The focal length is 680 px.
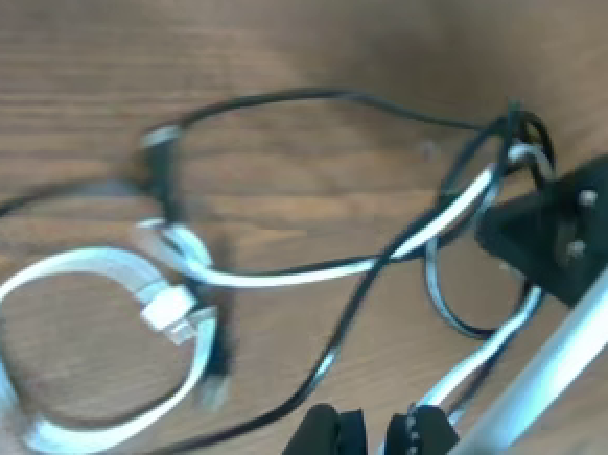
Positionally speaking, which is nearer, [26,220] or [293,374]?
[26,220]

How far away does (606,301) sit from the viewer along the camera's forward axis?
72 mm

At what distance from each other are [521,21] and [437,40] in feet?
0.31

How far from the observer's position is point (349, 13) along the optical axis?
1.469 ft

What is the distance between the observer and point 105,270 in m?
0.35

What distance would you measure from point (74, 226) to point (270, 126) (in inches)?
4.92

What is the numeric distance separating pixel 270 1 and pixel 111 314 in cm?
21.0

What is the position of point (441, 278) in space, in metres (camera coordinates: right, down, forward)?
(0.092, 0.034, 0.444)

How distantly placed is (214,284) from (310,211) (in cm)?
7.4

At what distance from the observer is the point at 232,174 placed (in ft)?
1.28

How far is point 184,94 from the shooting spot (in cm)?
38.5

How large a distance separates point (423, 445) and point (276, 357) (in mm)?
309

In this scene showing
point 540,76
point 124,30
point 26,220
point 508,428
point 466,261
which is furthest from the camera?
point 540,76

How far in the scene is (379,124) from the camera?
17.45 inches

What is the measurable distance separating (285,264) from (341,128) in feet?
0.32

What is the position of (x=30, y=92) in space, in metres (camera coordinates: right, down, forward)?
(-0.134, -0.067, 0.348)

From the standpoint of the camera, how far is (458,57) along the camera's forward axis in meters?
0.49

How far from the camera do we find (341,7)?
1.459 feet

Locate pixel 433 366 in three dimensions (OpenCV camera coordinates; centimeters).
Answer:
(8.3, 8.8, 43.0)

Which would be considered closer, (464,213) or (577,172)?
(577,172)

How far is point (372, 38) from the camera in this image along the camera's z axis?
452 millimetres

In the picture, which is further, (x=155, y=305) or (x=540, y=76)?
(x=540, y=76)

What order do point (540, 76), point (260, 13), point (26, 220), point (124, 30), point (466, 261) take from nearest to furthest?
point (26, 220) → point (124, 30) → point (260, 13) → point (466, 261) → point (540, 76)
